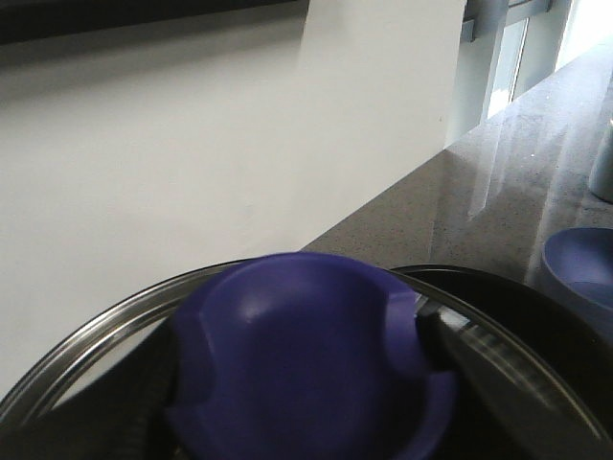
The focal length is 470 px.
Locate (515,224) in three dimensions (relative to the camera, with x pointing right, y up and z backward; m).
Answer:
(0.282, -0.019, -0.644)

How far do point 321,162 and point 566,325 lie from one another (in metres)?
0.345

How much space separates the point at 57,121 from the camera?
316 mm

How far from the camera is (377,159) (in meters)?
0.680

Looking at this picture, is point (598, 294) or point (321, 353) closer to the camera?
point (321, 353)

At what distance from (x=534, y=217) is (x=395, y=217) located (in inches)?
7.59

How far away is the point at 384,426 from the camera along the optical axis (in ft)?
0.291

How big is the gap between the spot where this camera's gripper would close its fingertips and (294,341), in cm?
1.4

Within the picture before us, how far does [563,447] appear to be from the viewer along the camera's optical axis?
6.7cm

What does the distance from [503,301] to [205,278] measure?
21.7 cm

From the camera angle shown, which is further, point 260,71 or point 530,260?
point 530,260

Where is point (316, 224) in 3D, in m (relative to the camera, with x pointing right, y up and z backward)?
(0.012, -0.018, -0.610)

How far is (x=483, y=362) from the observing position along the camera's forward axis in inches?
3.59

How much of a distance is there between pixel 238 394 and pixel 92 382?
2.7 cm

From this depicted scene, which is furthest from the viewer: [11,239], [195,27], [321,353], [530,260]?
[530,260]

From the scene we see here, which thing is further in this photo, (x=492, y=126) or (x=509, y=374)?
(x=492, y=126)

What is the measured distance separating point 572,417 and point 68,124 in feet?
1.091

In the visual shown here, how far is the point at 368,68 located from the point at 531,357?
46.8 cm

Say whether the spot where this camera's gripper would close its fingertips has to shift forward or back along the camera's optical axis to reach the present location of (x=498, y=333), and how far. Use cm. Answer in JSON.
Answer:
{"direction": "forward", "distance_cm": 6.9}

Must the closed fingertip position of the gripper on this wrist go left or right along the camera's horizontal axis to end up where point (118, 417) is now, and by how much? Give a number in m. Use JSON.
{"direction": "left", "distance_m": 0.031}

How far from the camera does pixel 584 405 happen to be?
21.9cm

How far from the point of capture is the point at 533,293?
30.1cm

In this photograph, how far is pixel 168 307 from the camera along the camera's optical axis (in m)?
0.184

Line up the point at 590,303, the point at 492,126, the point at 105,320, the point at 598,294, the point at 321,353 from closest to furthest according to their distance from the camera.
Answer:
the point at 321,353 → the point at 105,320 → the point at 590,303 → the point at 598,294 → the point at 492,126

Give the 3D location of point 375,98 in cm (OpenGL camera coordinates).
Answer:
(9.0, 14.7, -61.9)

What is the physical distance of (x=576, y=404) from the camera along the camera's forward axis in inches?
3.00

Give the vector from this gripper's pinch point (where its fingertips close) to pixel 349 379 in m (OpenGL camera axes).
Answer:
(0.009, -0.001, 0.019)
